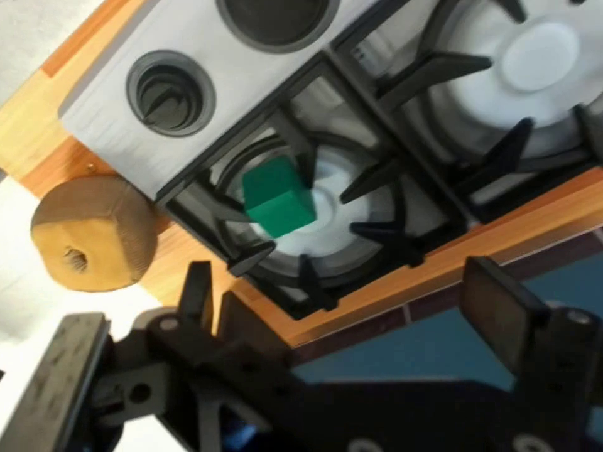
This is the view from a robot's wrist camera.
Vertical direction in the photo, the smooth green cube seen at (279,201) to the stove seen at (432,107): up.
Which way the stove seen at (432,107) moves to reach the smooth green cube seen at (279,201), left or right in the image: left.
